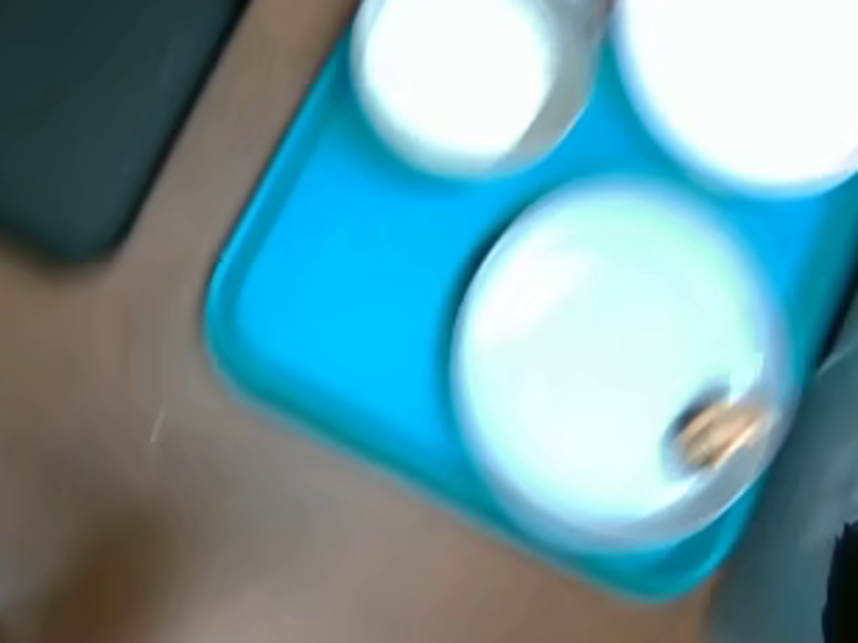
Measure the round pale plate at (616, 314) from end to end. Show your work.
Real size ~ 19.0 cm
Edge pixels: (594, 183), (642, 546)
Size in pixels = sqrt((642 - 594)**2 + (546 - 183)**2) = 366 px
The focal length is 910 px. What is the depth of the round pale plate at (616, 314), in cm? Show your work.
Distance from the camera = focal length * real size / size in pixels = 910 * 19.0 / 366 = 47.2 cm
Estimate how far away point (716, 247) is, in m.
0.497
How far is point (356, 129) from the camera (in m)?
0.467
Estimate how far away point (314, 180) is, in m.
0.459
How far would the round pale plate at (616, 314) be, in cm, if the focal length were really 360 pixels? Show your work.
Distance from the camera = focal length * real size / size in pixels = 360 * 19.0 / 366 = 18.7 cm
